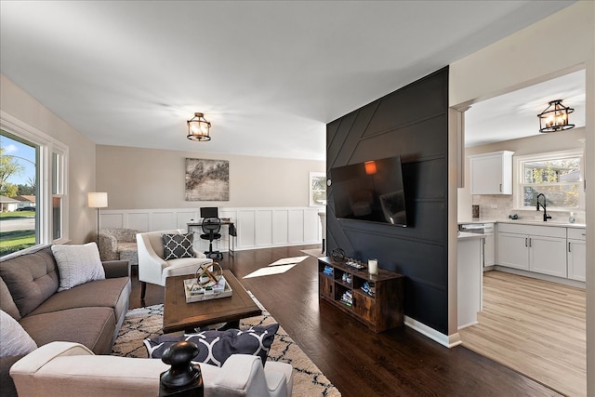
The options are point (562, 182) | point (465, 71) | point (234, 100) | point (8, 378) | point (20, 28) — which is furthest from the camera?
point (562, 182)

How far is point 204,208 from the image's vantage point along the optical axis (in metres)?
6.46

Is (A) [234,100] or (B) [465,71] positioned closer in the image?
(B) [465,71]

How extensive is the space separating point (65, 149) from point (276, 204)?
15.1 feet

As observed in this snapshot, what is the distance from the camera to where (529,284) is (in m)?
4.30

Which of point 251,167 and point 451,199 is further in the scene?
point 251,167

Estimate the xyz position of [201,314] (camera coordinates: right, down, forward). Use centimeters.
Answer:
(-71, 86, 205)

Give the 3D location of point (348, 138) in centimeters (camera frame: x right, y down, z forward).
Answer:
(72, -86, 392)

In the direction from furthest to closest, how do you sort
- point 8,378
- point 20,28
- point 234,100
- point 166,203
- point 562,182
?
point 166,203 > point 562,182 > point 234,100 > point 20,28 > point 8,378

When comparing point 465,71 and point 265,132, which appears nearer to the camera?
point 465,71

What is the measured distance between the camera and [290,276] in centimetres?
464

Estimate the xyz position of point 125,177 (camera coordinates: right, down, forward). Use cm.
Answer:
(-373, -46, 599)

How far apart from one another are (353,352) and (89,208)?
17.4 feet

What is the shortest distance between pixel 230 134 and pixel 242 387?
4620mm

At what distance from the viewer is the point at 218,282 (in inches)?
100

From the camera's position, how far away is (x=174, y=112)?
3734 millimetres

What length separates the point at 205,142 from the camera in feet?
19.0

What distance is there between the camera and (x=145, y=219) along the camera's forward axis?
20.1 feet

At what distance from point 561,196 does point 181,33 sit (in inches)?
240

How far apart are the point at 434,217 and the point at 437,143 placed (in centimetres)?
70

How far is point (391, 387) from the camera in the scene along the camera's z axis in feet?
6.43

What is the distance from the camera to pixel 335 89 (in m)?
3.02

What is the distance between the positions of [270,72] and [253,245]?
5.21m
